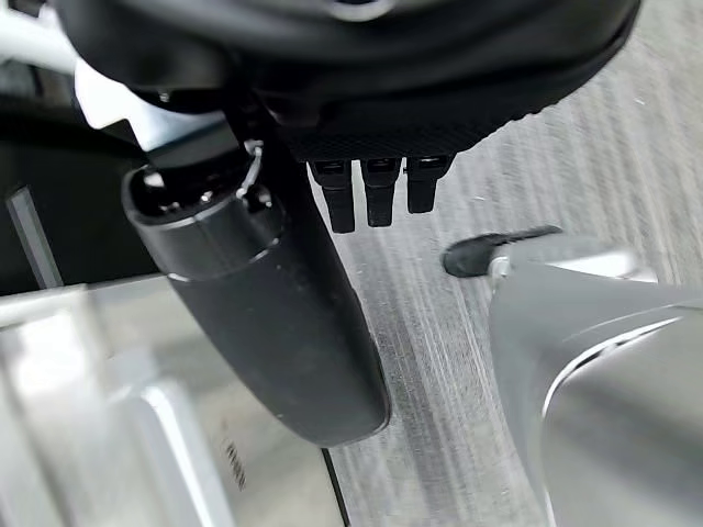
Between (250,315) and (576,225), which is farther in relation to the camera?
(576,225)

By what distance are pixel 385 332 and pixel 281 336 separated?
639 millimetres

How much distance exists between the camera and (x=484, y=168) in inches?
23.49

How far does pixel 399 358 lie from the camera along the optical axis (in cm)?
69.5

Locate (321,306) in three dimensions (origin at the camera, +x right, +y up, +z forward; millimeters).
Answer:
(-7, -8, 78)

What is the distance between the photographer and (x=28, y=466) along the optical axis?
18.2 cm

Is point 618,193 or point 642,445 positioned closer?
point 642,445

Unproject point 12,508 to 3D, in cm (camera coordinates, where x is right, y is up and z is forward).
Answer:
(-18.0, -12.6, 17.0)

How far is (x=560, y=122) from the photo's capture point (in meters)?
0.555

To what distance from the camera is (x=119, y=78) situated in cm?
4.6

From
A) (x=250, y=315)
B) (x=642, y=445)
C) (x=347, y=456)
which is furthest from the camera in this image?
(x=347, y=456)

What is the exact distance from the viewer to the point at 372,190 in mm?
143

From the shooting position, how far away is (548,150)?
22.24 inches

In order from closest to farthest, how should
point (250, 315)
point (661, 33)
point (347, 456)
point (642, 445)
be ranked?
point (250, 315)
point (642, 445)
point (661, 33)
point (347, 456)

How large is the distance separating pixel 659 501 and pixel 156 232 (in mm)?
213

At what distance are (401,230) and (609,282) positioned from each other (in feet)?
1.581

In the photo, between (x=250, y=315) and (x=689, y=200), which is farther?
(x=689, y=200)

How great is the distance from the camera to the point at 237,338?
0.076 meters

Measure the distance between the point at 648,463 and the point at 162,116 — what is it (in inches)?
8.72

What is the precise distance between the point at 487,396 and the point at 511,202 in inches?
14.46

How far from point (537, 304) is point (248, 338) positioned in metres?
0.183

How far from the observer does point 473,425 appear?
0.655 meters

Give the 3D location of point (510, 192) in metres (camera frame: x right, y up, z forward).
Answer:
(0.280, 0.140, 0.588)
